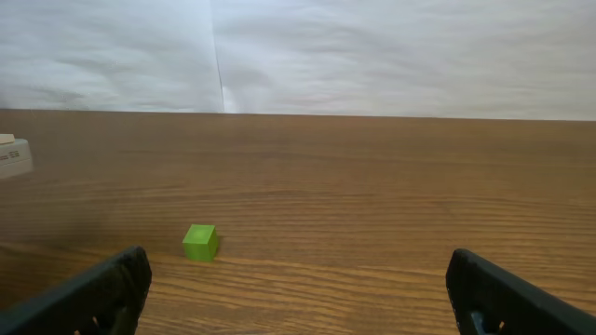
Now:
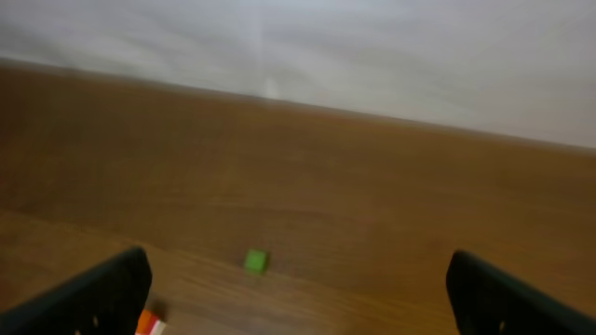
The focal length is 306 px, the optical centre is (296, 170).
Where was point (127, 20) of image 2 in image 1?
[72, 41]
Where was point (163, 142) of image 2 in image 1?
[95, 149]
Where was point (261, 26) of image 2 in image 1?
[212, 25]
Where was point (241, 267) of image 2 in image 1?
[179, 256]
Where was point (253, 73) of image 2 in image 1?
[208, 85]
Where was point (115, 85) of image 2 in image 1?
[52, 113]
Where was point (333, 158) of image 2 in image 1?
[301, 145]
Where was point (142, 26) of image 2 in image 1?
[89, 45]
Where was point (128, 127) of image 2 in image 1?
[55, 141]
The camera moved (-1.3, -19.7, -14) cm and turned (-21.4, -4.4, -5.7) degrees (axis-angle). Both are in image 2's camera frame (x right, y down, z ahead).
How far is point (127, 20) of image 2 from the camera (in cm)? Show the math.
Same point in image 1: (72, 41)
Lens distortion: small
Corrected for the turn = (72, 41) rotated by (21.4, 4.4, 5.7) degrees = (71, -143)
Shift in y = -143 - 20 = -163 px
Pixels from centre = -143 - 170 = -313 px
Depth = (focal length · move down - pixels from centre · move ahead) / shift = (306 · (-19.7) - (-313) · (-14)) / (-163) = (-6028.2 - 4382) / (-163) = -10410.2 / (-163) = 63.9 cm
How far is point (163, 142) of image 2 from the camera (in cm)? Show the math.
Same point in image 1: (95, 149)
Lens distortion: small
Corrected for the turn = (95, 149) rotated by (21.4, 4.4, 5.7) degrees = (116, 8)
Shift in y = 8 - 142 = -134 px
Pixels from centre = 8 - 170 = -162 px
Depth = (focal length · move down - pixels from centre · move ahead) / shift = (306 · (-19.7) - (-162) · (-14)) / (-134) = (-6028.2 - 2268) / (-134) = -8296.2 / (-134) = 61.9 cm
